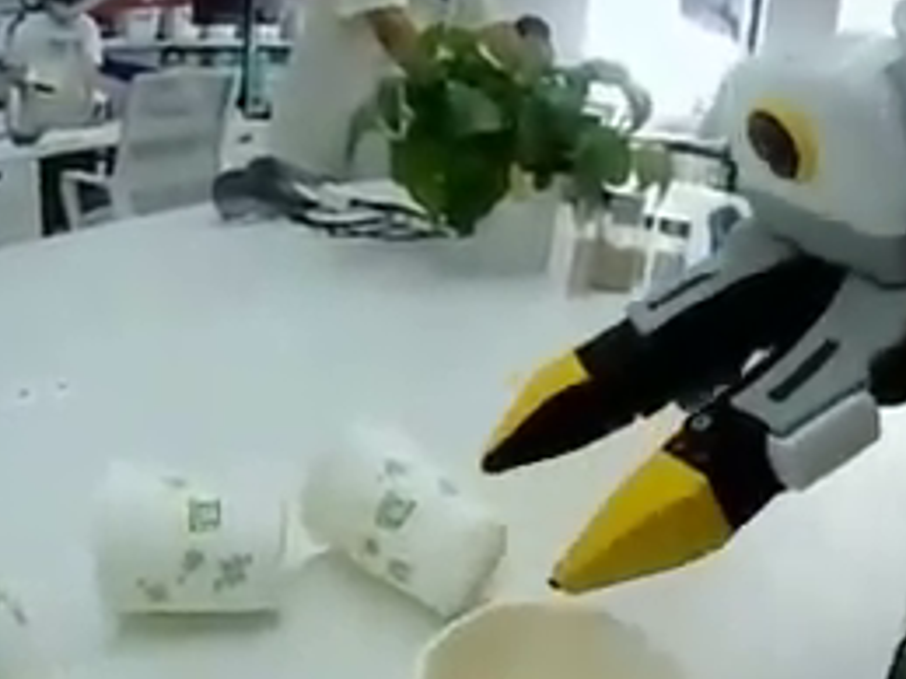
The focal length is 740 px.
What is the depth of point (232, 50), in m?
4.53
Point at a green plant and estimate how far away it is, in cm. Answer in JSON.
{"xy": [470, 124], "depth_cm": 75.6}
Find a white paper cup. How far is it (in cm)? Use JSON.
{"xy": [386, 509], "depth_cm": 33.2}
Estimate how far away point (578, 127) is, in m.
0.81
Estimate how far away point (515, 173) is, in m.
0.84
